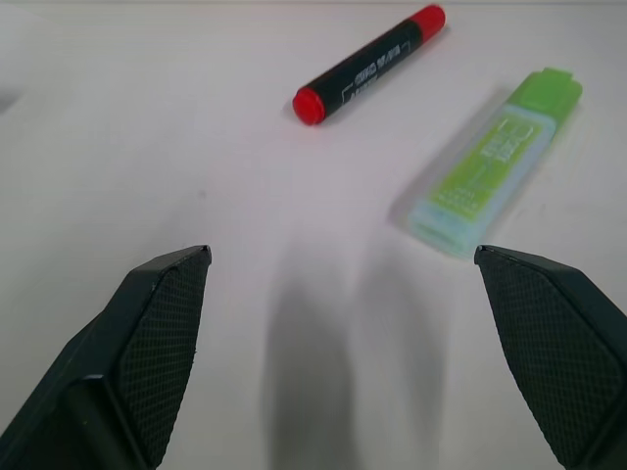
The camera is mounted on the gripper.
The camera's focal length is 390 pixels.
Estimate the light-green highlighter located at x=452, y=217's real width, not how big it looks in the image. 1.1 in
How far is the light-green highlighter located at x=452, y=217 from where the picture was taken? 5.5 in
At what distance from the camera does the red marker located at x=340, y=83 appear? 7.5 in
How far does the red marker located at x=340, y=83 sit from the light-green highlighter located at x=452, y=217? 3.6 in
